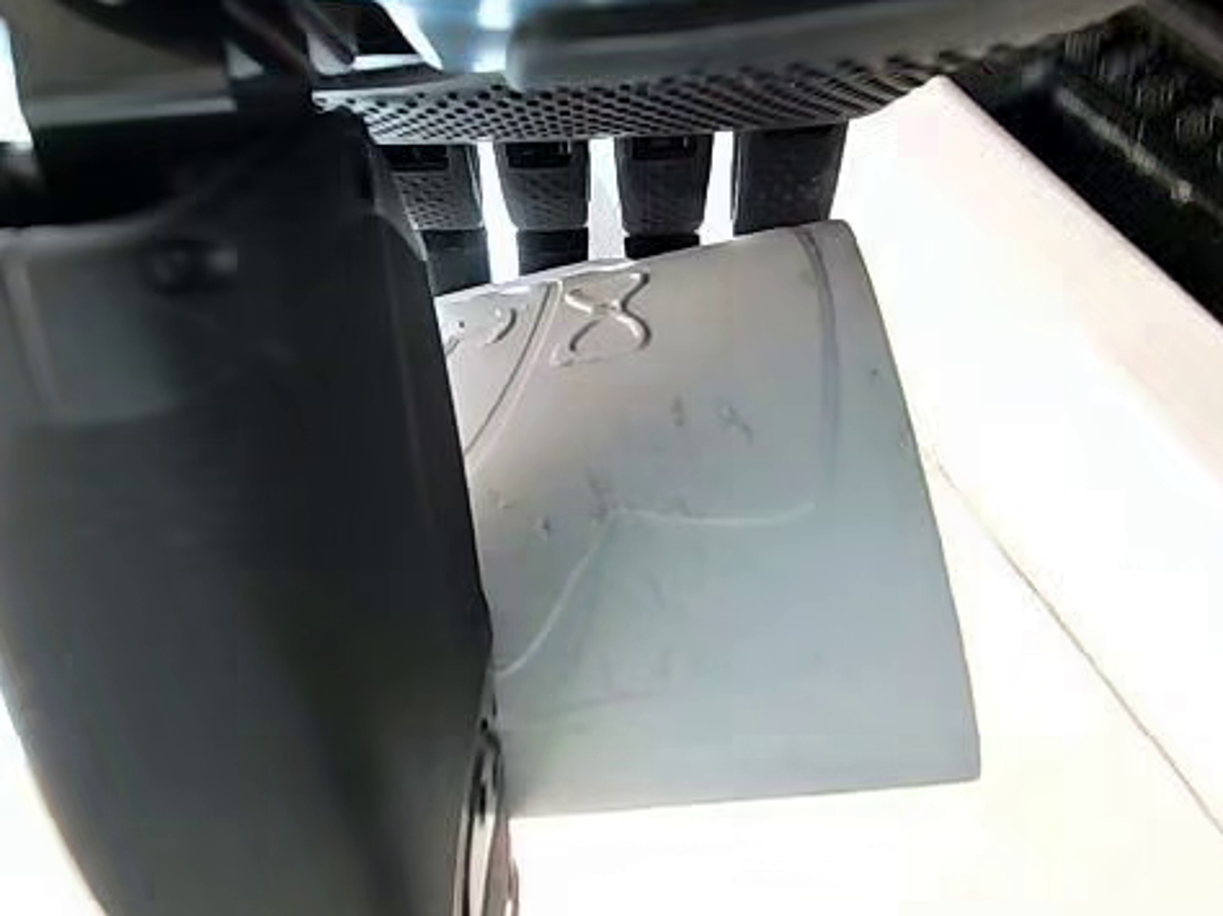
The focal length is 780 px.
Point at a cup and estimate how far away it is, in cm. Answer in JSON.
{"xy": [703, 517], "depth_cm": 9.0}
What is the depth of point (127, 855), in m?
0.052
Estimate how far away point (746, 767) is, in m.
0.084
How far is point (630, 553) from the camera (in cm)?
9.0
